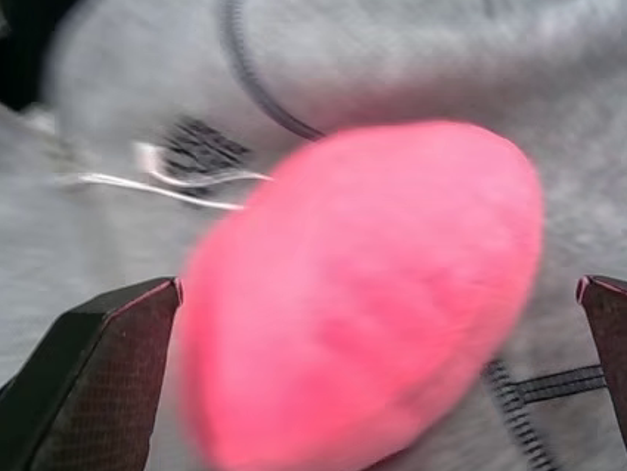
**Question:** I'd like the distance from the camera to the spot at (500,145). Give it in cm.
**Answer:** 11.5 centimeters.

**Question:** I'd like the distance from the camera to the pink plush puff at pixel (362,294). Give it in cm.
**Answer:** 9.7 centimeters.

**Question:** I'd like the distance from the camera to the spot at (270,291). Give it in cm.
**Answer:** 10.5 centimeters.

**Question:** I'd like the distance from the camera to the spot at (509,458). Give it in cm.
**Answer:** 11.7 centimeters.

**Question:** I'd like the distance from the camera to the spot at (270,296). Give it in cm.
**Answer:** 10.4 centimeters.

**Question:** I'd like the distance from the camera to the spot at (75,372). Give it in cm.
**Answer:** 6.7 centimeters.

